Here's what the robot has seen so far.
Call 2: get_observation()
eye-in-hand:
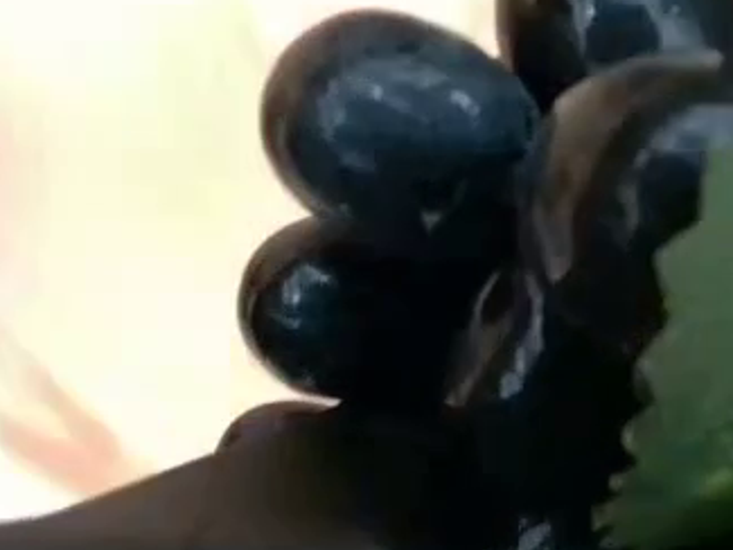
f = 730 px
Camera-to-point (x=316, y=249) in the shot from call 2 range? 3.5 inches
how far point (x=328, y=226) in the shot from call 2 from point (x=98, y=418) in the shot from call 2 6.0 inches
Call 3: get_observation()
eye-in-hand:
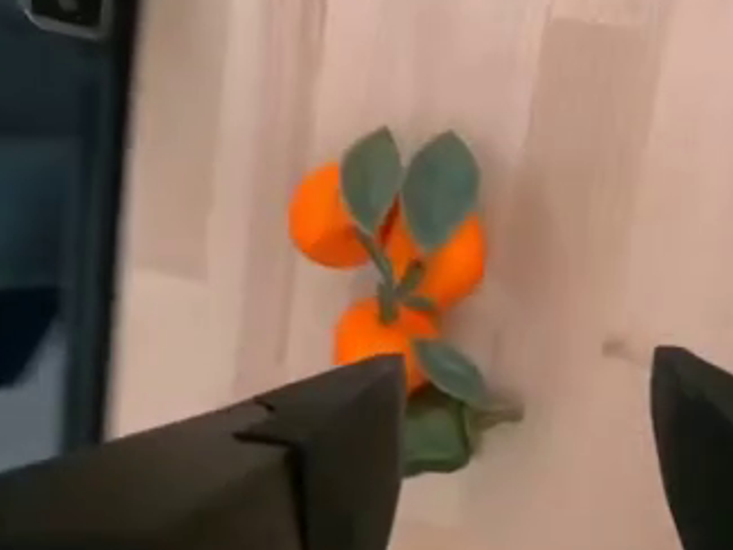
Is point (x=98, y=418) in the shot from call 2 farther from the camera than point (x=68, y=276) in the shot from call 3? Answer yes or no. no
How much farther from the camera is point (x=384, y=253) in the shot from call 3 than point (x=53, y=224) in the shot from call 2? 3.7 inches
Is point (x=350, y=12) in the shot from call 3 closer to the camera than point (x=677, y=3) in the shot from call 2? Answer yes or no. no
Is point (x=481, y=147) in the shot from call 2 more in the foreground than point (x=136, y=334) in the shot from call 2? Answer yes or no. yes
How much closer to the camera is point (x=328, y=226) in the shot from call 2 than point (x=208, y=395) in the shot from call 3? 11.9 inches
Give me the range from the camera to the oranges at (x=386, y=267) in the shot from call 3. 11.1 inches
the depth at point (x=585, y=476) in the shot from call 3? 12.5 inches
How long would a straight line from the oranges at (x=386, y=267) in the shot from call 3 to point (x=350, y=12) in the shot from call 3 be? 4.7 inches
